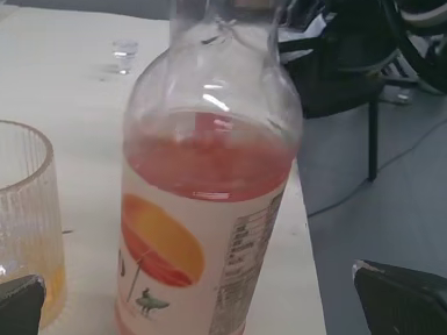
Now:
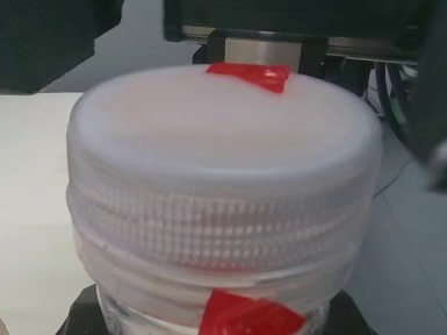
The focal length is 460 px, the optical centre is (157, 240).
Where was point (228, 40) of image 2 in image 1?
out of view
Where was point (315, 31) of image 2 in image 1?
out of view
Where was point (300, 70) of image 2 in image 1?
out of view
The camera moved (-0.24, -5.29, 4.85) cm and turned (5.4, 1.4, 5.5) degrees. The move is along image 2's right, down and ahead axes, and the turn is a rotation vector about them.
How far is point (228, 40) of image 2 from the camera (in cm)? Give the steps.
Same point in image 1: out of view, so can't triangulate
Depth by eye ≈ 10.3 cm
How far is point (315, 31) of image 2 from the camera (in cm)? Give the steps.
Same point in image 1: out of view, so can't triangulate
Depth by eye ≈ 9.4 cm
